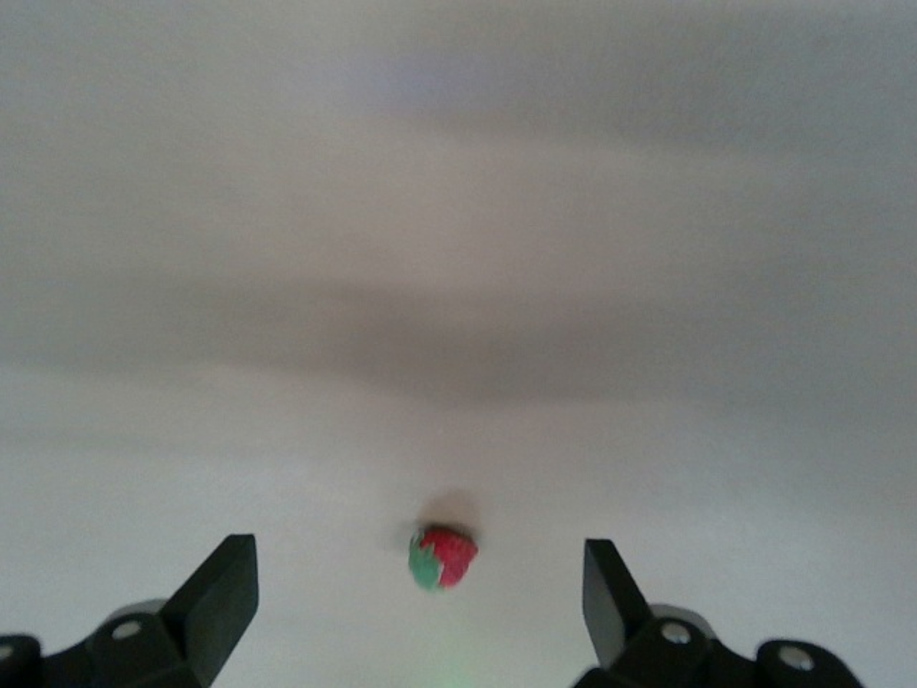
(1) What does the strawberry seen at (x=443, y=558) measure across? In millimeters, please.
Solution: 35 mm.
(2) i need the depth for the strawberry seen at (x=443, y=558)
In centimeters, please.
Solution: 28.0 cm.
